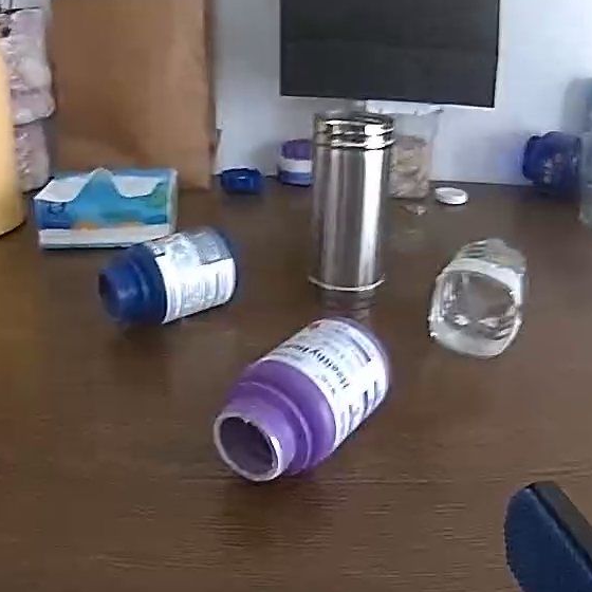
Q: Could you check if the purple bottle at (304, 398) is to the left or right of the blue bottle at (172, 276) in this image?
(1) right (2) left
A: 1
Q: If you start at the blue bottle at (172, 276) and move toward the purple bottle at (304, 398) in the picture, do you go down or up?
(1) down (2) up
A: 1
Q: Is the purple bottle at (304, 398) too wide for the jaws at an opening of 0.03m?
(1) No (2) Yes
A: 2
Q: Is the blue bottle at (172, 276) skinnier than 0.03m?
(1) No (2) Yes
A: 1
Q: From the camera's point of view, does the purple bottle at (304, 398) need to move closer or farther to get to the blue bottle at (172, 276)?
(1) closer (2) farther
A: 2
